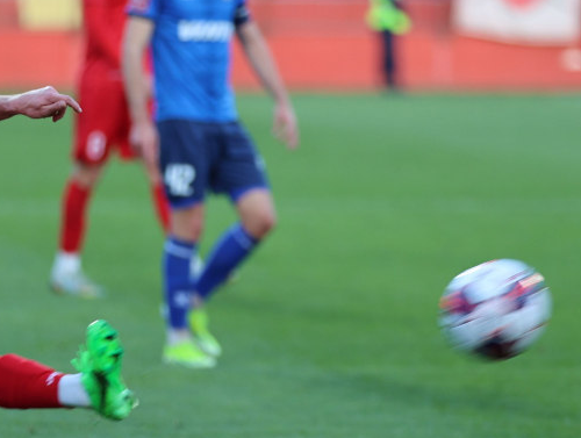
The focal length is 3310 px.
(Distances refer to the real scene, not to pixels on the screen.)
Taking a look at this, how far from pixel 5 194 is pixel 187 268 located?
12.4 metres

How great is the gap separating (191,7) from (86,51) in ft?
13.8

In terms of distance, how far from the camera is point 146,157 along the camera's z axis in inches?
645

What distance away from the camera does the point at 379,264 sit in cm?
2143

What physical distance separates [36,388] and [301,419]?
199 inches

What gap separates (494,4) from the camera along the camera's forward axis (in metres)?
54.5

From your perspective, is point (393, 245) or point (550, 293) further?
point (393, 245)

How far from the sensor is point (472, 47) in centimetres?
5480

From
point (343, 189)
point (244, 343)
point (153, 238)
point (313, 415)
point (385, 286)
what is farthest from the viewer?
point (343, 189)

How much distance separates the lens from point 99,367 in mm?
8076

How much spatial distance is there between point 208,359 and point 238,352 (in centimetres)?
58

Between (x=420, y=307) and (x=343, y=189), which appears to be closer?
(x=420, y=307)

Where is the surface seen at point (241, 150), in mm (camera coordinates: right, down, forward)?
(-235, -327, 15750)

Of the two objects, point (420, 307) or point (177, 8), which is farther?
point (420, 307)

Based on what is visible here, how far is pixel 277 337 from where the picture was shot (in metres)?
16.9

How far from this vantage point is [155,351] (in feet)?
52.6

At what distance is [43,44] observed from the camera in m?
51.3

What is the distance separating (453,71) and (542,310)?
43399mm

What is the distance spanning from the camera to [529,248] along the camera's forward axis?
2242 centimetres

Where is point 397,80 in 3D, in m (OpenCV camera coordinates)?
(1.71, -2.20, 52.70)

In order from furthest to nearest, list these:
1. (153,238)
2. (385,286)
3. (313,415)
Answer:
(153,238) → (385,286) → (313,415)

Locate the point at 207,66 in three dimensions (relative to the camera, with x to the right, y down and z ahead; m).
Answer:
(-0.39, -0.72, 15.63)

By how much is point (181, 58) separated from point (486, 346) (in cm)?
486
